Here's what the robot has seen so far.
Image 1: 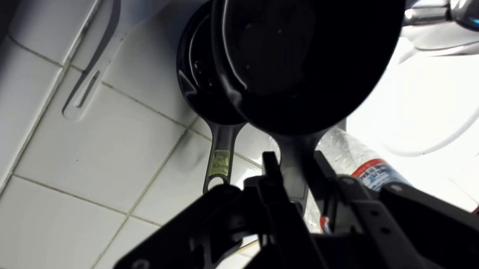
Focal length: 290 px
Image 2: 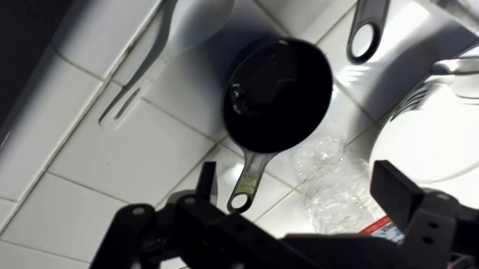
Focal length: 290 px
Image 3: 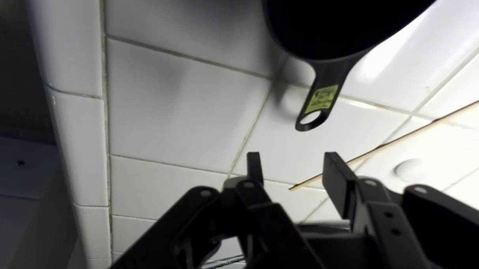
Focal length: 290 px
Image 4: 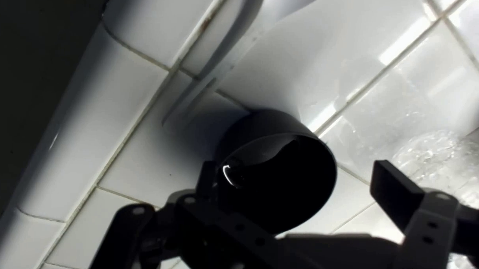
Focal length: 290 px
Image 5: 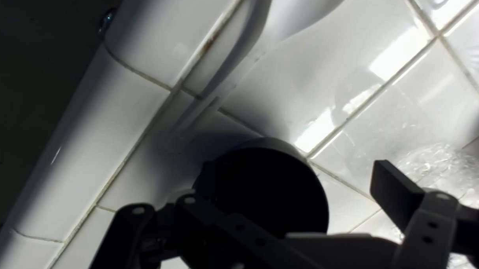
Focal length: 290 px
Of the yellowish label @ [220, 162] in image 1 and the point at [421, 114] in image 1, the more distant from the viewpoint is the point at [421, 114] in image 1.
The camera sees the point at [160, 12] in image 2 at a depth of 19.6 cm.
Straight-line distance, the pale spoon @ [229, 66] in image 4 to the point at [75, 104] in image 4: 9.2 cm.
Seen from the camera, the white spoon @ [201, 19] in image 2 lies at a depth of 19.6 cm.
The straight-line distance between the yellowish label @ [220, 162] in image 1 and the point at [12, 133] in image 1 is 16.7 cm.
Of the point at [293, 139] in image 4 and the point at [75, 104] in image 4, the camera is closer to the point at [75, 104] in image 4.
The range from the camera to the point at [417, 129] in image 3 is 23.1 cm.
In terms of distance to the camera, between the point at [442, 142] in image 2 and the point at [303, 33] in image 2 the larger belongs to the point at [442, 142] in image 2.
